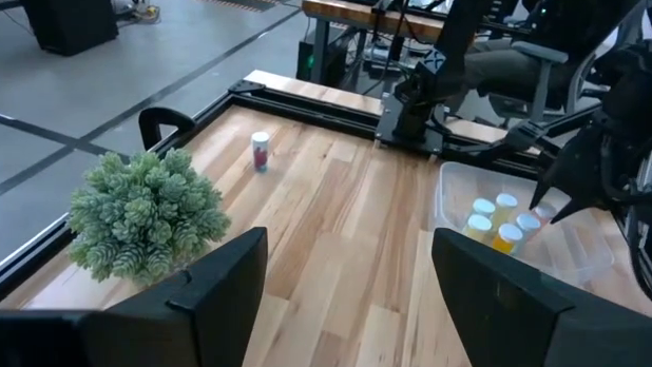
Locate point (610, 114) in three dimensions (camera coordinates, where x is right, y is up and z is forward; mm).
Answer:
(333, 81, 396)

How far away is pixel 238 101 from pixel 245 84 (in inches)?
2.36

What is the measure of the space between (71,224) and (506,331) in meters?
0.35

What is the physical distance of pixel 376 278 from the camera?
0.42 meters

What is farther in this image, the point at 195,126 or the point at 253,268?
the point at 195,126

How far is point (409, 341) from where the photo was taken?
1.199 ft

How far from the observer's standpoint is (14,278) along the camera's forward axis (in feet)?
1.17

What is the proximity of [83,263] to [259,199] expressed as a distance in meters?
0.24

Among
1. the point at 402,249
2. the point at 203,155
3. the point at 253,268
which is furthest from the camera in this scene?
the point at 203,155

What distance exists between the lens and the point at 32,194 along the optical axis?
1.55 meters

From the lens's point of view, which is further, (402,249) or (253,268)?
(402,249)

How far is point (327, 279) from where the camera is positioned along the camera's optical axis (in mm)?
412

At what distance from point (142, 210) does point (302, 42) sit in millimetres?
1966

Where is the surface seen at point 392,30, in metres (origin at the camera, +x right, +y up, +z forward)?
(0.295, 0.676, 1.502)

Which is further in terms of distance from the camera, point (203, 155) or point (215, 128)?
point (215, 128)

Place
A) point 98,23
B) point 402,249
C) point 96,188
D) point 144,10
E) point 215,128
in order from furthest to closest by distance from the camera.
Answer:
point 144,10 → point 98,23 → point 215,128 → point 402,249 → point 96,188

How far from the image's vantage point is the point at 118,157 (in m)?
0.32

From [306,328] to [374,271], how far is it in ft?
0.37

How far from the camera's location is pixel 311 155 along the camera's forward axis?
0.61m

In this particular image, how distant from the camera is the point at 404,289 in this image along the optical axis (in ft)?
1.36

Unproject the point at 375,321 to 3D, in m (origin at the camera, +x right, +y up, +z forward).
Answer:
(0.054, -0.153, 0.378)

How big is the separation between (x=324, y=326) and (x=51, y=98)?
2637 millimetres

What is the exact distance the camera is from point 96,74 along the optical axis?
8.224 ft
